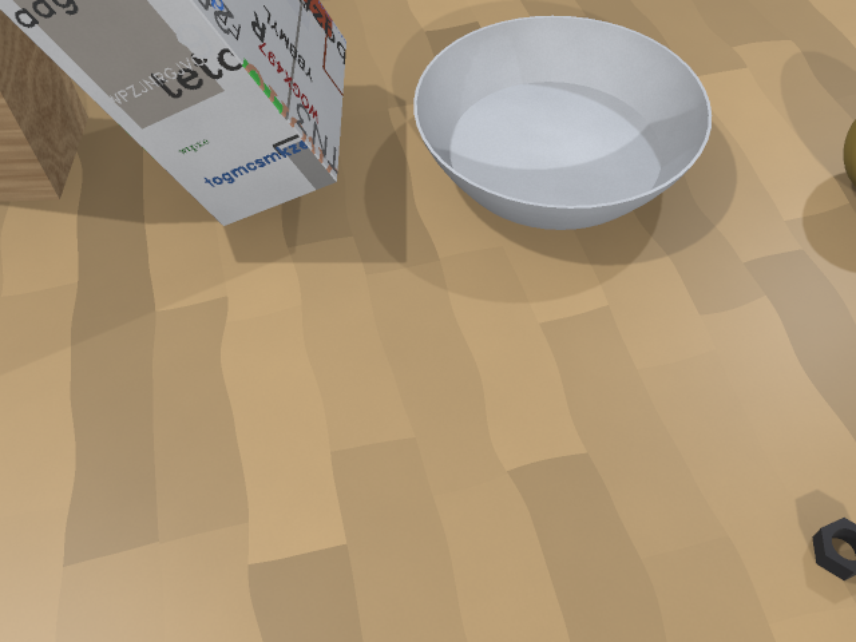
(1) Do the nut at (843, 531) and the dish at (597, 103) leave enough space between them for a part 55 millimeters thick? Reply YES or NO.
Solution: YES
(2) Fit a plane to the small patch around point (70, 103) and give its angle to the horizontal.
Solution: Around 90 deg
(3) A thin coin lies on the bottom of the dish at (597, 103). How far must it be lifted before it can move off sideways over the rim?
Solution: Around 22 millimeters
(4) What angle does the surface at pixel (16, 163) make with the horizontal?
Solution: Around 90 deg
